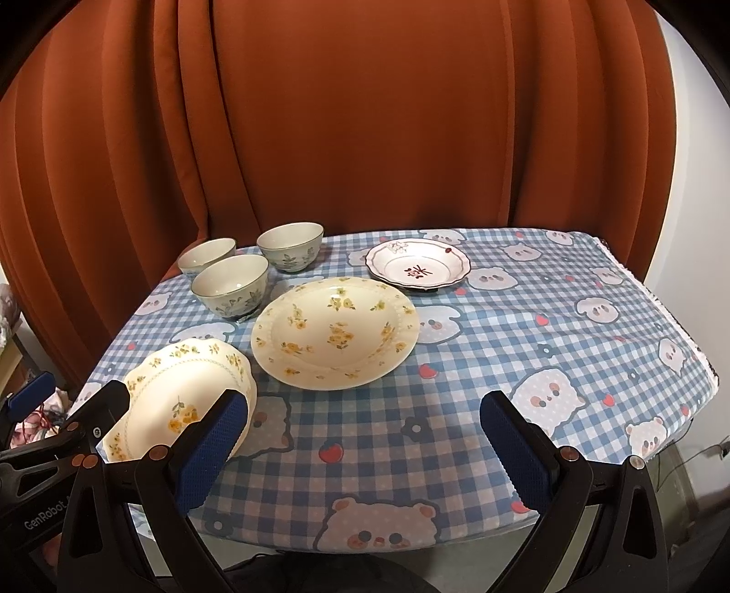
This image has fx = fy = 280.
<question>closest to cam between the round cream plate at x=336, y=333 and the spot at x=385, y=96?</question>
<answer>The round cream plate at x=336, y=333</answer>
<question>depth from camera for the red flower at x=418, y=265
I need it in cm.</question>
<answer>49 cm</answer>
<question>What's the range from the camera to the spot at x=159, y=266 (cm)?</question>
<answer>59 cm</answer>
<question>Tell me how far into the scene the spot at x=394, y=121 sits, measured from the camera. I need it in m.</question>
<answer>0.47 m</answer>
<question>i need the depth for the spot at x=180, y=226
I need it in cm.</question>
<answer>62 cm</answer>
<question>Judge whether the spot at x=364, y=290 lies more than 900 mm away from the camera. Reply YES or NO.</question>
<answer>NO</answer>
